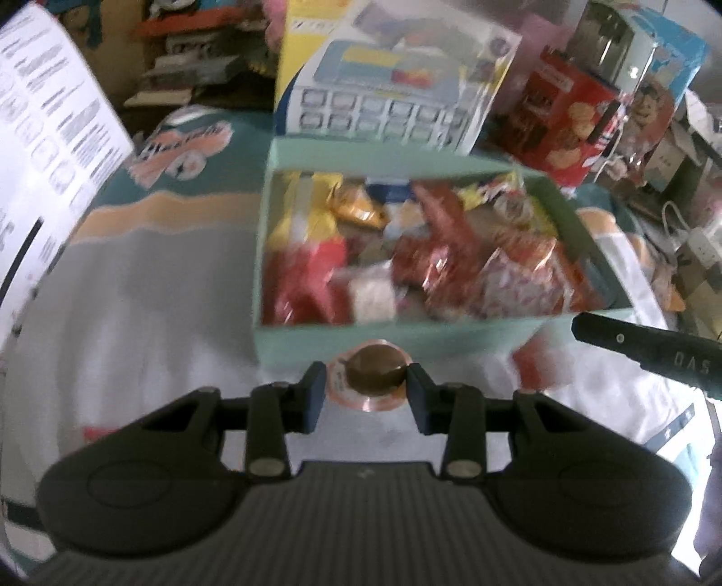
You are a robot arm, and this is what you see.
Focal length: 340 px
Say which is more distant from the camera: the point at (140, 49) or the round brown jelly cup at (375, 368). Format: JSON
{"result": "point at (140, 49)"}
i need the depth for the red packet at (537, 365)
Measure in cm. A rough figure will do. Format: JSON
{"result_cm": 27}
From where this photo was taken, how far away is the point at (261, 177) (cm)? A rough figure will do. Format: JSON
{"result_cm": 37}
